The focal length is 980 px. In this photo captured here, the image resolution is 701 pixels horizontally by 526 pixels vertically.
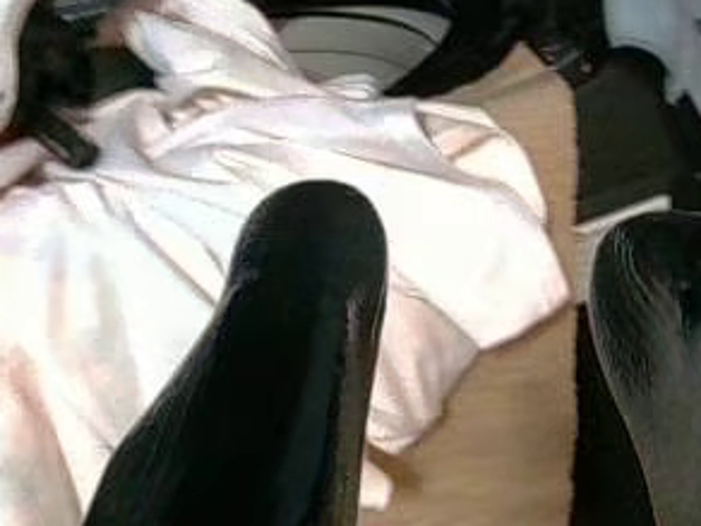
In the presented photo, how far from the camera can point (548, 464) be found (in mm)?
472

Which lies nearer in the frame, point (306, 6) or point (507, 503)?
point (507, 503)

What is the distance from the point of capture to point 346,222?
9.6 centimetres

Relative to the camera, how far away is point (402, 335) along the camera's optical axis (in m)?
0.410

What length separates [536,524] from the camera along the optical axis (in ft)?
1.600

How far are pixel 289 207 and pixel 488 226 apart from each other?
0.312 metres

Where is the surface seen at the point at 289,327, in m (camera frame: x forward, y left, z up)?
(0.073, 0.004, -0.005)

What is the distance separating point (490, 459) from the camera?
18.24 inches

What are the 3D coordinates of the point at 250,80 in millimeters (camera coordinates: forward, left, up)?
(416, 43, 79)

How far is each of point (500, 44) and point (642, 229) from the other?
39.7cm

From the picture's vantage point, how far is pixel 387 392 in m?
0.409

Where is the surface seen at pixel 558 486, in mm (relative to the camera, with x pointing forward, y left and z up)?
(479, -102, -108)

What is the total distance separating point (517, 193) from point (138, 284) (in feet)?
0.528

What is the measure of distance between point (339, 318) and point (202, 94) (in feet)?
1.147

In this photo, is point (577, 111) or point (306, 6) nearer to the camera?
point (577, 111)

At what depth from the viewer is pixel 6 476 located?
409 mm

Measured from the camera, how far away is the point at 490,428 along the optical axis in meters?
0.455

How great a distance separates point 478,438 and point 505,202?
4.66 inches

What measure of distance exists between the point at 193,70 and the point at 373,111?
0.080 m

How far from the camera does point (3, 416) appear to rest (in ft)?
1.334

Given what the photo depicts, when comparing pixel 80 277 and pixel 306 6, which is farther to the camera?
pixel 306 6
